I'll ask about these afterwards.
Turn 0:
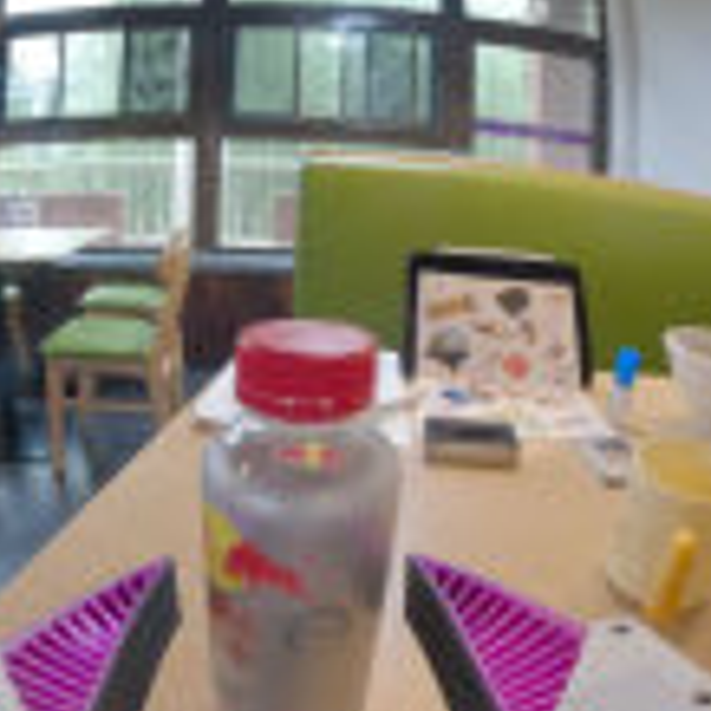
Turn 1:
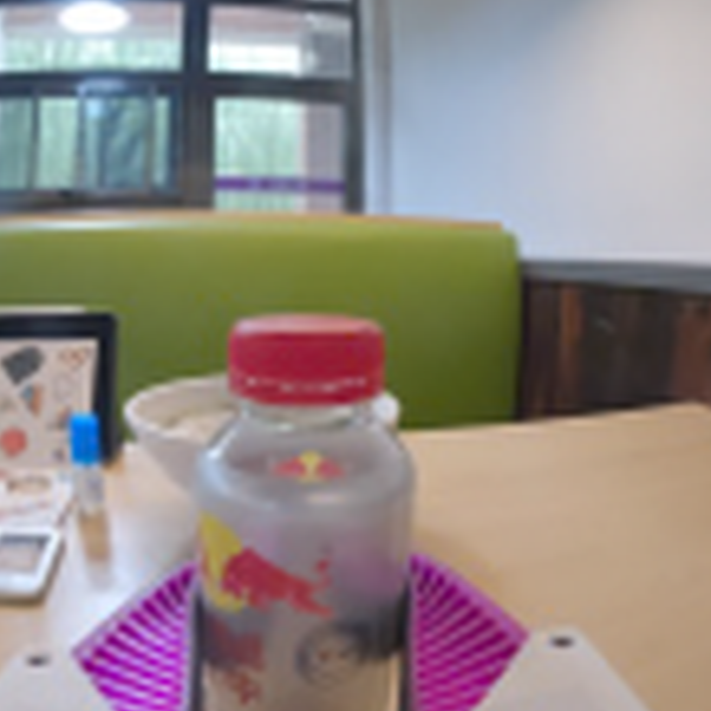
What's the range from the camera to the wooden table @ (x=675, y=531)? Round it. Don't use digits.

Thirty-six centimetres.

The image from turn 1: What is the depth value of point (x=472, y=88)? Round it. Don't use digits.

Two hundred six centimetres.

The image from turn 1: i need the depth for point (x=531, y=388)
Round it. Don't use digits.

One hundred fifty centimetres.

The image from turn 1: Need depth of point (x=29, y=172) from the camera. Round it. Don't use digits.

Two hundred fifty centimetres.

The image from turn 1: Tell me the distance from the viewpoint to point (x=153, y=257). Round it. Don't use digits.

One hundred seventeen centimetres.

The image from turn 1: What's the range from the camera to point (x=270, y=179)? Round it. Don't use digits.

Three hundred five centimetres.

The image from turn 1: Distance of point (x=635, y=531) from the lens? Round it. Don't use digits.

Thirty-six centimetres.

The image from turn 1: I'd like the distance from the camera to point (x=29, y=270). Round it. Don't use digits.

One hundred nine centimetres.

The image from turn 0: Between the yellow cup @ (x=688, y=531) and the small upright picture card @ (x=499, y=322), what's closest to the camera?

The yellow cup.

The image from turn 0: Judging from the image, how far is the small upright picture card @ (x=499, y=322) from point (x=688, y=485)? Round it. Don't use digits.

Forty-two centimetres.

